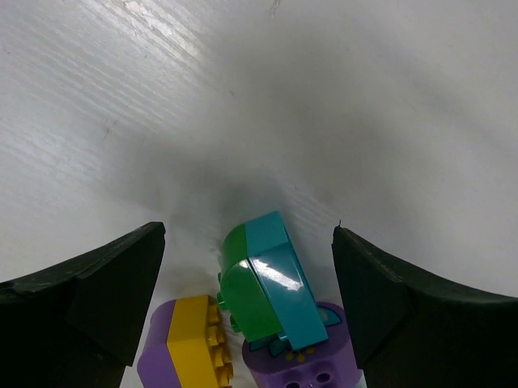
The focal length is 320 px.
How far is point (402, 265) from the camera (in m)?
0.10
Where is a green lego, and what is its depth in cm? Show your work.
Location: (241, 295)
Opposite edges: (223, 243), (259, 339)
Size in pixels = sqrt((259 - 223)**2 + (339 - 243)**2) = 103 px
Physical size ~ 5.0 cm
Depth = focal length * physical size / size in pixels = 320 * 5.0 / 103 = 15.5 cm
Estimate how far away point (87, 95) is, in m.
0.14
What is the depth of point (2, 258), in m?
0.16
